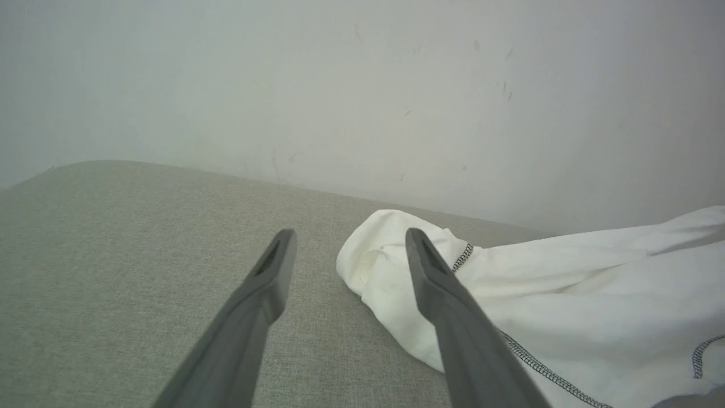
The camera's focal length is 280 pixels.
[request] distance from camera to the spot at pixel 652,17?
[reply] 44.8 centimetres
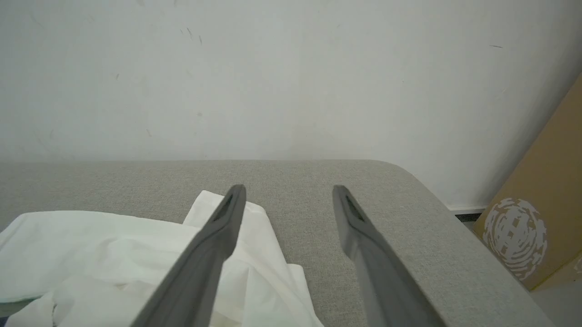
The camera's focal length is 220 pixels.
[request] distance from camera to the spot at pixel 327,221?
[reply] 31.2 centimetres
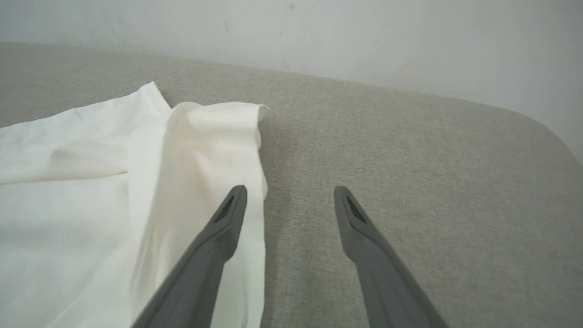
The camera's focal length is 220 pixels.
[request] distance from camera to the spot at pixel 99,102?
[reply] 24.8 centimetres
